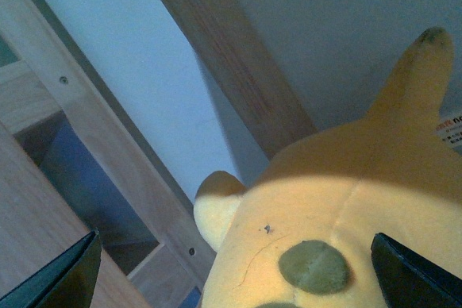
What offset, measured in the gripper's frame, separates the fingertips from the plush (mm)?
16 millimetres to the right, then 4 millimetres down, then 16 millimetres back
